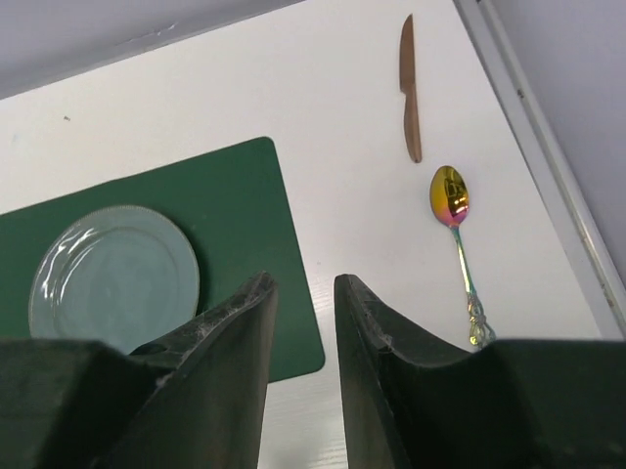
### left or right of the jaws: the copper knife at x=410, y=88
right

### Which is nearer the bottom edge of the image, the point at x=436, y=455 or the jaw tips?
The point at x=436, y=455.

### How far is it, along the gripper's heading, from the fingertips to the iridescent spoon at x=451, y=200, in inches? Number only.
8.6

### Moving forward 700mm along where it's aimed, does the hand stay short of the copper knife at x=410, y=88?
No.

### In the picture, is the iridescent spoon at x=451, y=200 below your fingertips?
No.

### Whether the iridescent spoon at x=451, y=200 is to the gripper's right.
Yes.

